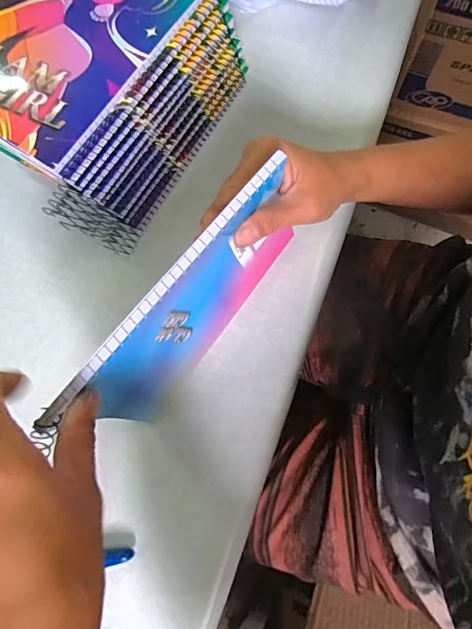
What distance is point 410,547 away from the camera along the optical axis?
421 millimetres

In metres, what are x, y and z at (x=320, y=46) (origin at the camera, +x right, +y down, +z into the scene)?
(0.088, -0.278, 0.395)

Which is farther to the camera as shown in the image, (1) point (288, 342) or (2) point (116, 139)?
(1) point (288, 342)

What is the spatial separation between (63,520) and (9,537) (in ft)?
0.06

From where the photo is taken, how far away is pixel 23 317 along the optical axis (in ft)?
1.31

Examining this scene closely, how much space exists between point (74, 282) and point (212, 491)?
0.21 meters

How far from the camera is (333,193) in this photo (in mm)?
286

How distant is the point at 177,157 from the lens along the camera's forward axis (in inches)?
15.08

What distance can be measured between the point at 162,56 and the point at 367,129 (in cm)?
20.5

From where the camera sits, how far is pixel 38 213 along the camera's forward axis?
40.8 cm

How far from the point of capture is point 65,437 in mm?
223

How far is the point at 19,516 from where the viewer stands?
0.598 ft

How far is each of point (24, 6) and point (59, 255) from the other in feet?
0.67

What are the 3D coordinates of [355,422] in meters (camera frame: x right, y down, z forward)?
(0.122, 0.102, 0.446)

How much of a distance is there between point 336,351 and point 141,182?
0.908 ft

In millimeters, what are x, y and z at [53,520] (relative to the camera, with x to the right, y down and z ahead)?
(-68, 75, 188)

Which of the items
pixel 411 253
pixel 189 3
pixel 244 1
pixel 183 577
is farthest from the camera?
pixel 411 253

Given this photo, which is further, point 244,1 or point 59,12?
point 244,1

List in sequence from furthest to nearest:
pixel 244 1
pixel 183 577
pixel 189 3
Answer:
1. pixel 244 1
2. pixel 183 577
3. pixel 189 3

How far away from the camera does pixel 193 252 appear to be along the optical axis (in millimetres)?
239

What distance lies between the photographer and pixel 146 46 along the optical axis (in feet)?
0.98

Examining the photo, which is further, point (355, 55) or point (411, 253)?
point (411, 253)

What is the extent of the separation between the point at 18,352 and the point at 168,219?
6.70 inches
